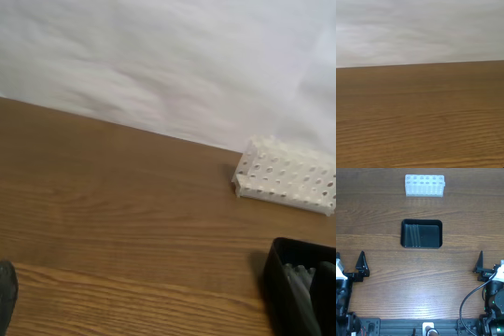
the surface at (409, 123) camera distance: 0.400 meters
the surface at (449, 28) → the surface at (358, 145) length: 0.432 meters
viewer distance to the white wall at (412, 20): 0.587 meters
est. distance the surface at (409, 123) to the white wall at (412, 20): 0.314 meters
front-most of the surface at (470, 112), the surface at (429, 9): the surface at (470, 112)
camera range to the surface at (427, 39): 0.623 meters
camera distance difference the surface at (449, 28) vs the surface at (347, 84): 0.104 meters
